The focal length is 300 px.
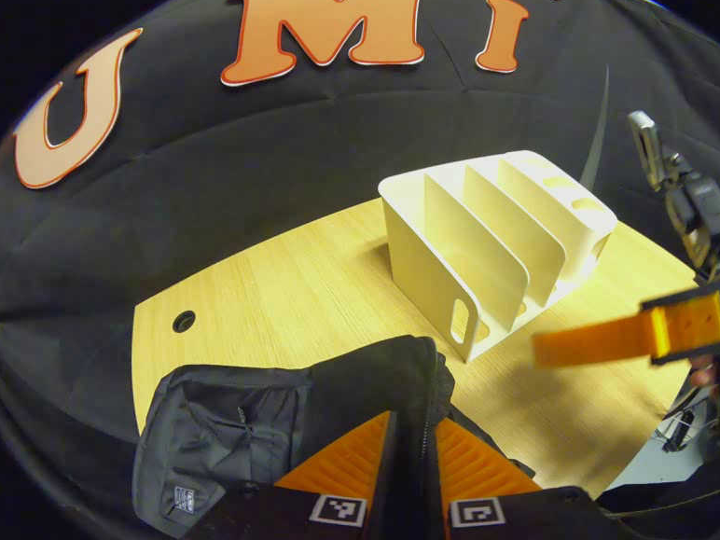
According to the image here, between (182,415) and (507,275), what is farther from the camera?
(507,275)

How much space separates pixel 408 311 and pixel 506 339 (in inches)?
6.62

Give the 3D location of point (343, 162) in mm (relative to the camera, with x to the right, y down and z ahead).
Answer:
(-43, -271, 626)

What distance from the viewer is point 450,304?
363 mm

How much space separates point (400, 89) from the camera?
20.73 inches

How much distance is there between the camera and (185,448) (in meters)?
0.246

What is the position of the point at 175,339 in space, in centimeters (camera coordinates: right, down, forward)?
(-37.5, 14.2, 50.1)

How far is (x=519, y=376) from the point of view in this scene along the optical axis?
0.354 metres

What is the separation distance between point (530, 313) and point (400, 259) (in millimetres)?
241

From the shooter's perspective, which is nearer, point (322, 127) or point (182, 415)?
point (182, 415)

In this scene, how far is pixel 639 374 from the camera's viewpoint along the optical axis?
0.297 meters

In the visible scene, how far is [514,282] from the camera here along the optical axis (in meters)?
0.362

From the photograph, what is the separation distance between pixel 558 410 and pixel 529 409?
0.046m

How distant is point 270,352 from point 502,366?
36.1 cm

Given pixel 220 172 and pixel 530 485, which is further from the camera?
pixel 220 172

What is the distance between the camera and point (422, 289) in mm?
426

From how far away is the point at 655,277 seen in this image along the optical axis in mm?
439

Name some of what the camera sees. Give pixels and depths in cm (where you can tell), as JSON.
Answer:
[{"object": "shelf", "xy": [497, 238]}, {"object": "bag", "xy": [297, 425], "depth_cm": 28.5}]
